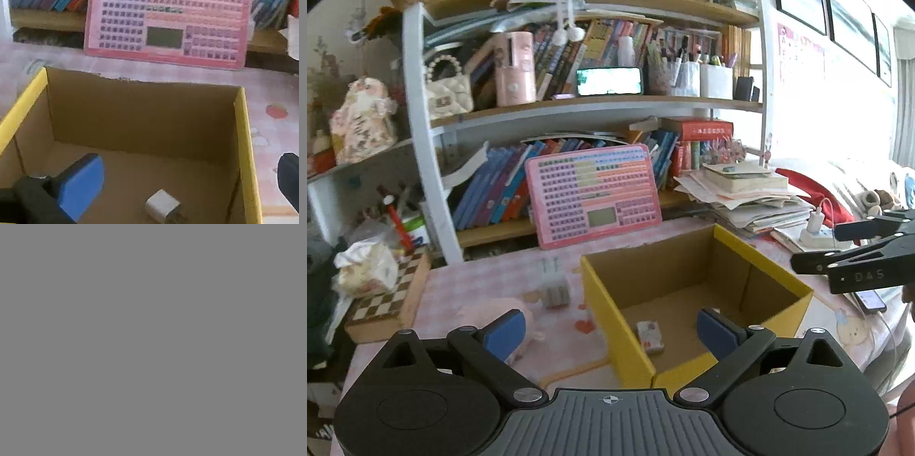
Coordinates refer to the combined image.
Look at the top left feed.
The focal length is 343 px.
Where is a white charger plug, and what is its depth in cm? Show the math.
Pixel: (162, 205)
Edges: (148, 197), (174, 216)
Size in the image = √((174 − 148)² + (216 − 197)²) = 32 px
Actual size ≈ 3.3 cm
Distance = focal length × actual size ÷ size in the image = 343 × 3.3 ÷ 32 = 35.4 cm
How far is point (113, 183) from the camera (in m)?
0.393
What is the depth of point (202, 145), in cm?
42.4
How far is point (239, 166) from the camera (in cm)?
31.7
